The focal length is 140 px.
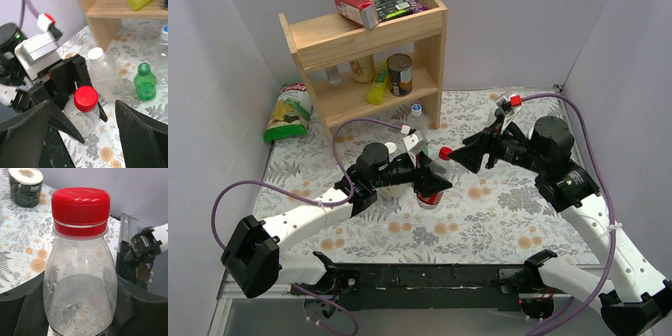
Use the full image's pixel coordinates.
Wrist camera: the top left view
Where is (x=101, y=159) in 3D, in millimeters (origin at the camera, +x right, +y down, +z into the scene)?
(53, 236, 427)

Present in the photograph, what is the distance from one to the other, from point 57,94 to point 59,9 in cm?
63.8

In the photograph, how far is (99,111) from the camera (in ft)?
0.814

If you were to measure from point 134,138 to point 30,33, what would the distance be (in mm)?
761

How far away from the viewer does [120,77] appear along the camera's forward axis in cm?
41.6

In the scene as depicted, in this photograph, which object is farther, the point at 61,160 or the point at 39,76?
the point at 61,160

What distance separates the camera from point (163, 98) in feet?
1.453

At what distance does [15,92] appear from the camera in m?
0.515

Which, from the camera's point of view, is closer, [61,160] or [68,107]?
[68,107]

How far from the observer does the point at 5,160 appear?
66mm

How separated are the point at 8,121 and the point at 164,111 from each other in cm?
45.3

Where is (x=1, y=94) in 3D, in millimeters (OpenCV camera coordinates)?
(-288, 38, 478)

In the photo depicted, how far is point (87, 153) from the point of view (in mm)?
452

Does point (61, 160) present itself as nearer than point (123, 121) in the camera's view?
No

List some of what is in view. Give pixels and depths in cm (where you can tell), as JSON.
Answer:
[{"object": "small clear red-labelled bottle", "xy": [83, 120]}, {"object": "small green bottle", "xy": [145, 82], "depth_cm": 37.2}, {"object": "white cap", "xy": [96, 55], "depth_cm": 34.1}, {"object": "slim clear bottle", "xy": [167, 56]}, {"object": "large clear bottle", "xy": [106, 79]}]

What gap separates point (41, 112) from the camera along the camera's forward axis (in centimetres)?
11.9

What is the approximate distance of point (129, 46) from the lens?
609 millimetres

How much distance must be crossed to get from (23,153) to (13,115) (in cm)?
68.9
